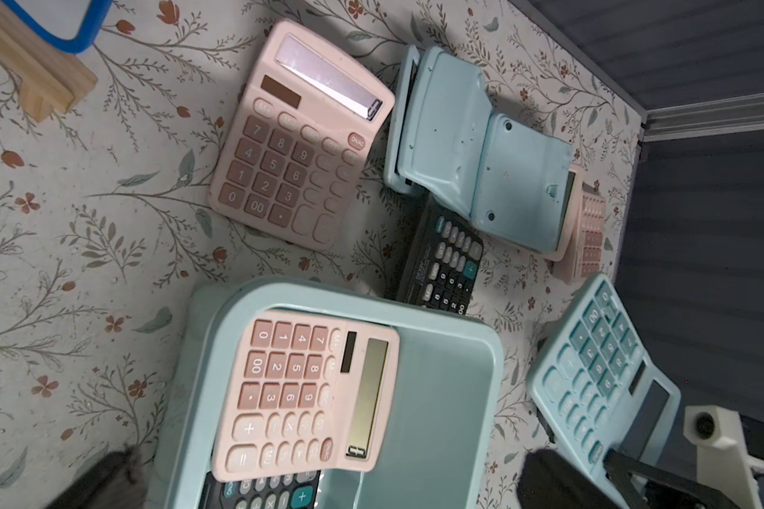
the pink calculator at pixel (316, 104) width estimate (cm): 11.6
camera range to the pink calculator at pixel (316, 104) (cm): 32.6
